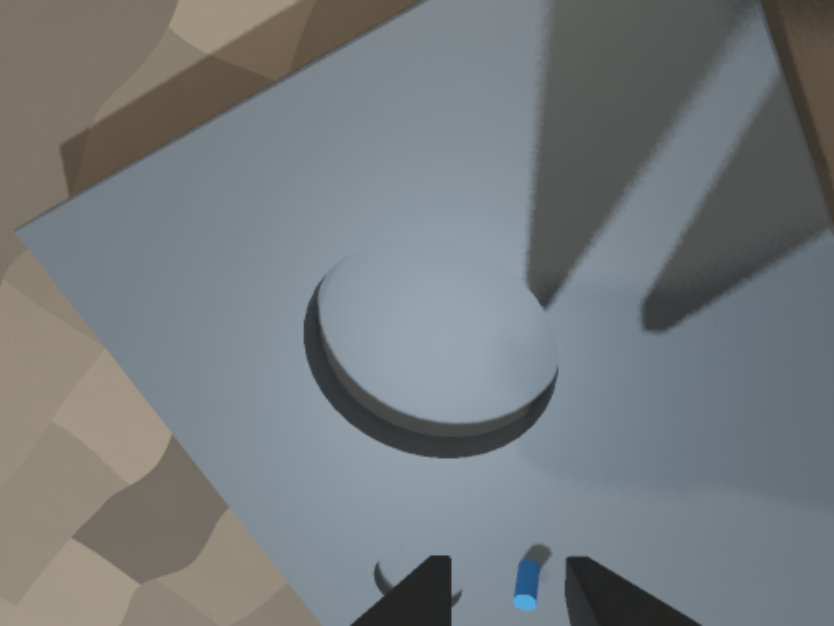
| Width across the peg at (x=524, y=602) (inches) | 0.2 |
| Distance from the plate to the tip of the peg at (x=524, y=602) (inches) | 0.4 |
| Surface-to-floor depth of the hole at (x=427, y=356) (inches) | 0.3 |
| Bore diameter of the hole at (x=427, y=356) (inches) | 2.0 |
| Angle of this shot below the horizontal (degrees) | 57 |
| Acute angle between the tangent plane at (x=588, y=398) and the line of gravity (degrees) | 90 |
